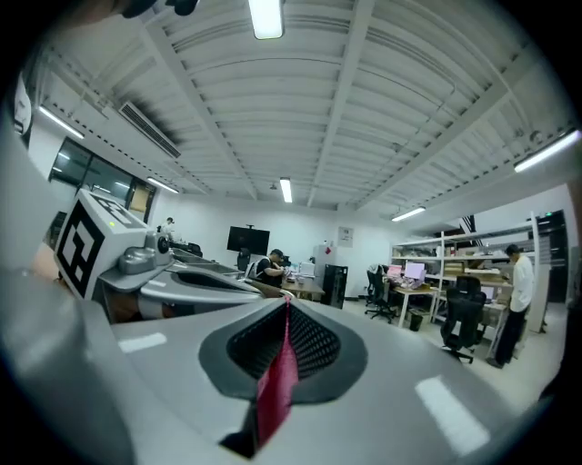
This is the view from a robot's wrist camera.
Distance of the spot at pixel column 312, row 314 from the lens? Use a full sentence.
The depth of the spot at pixel column 312, row 314 is 8.0 centimetres.
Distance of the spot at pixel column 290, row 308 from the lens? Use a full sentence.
The depth of the spot at pixel column 290, row 308 is 9.8 centimetres.
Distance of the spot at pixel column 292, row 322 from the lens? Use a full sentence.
The depth of the spot at pixel column 292, row 322 is 9.7 centimetres.
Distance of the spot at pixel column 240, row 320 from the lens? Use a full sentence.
The depth of the spot at pixel column 240, row 320 is 6.6 centimetres.
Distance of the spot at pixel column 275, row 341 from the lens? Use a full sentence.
The depth of the spot at pixel column 275, row 341 is 8.6 centimetres.
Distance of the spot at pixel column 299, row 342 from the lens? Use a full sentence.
The depth of the spot at pixel column 299, row 342 is 8.3 centimetres.
